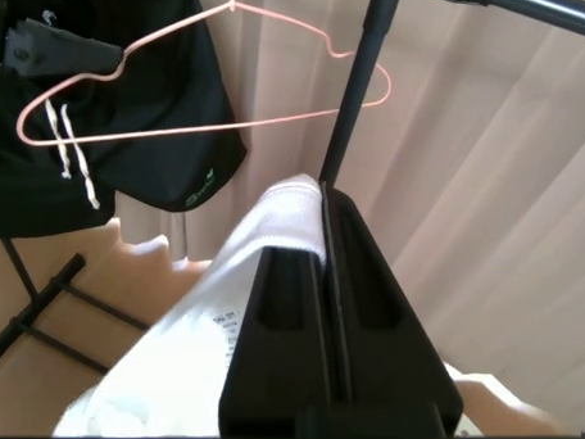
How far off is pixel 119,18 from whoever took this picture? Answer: 0.543 metres
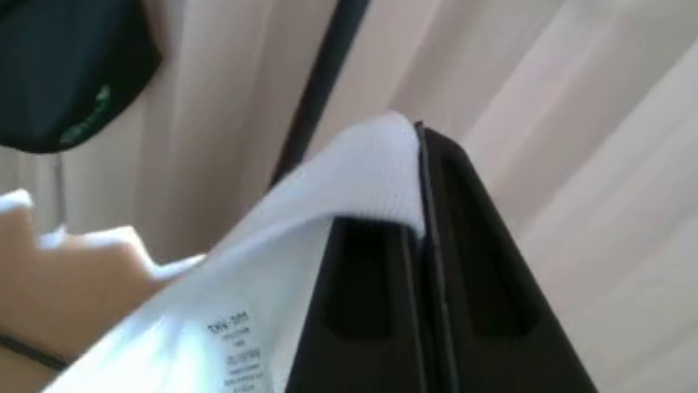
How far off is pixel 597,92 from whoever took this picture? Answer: 0.773 metres
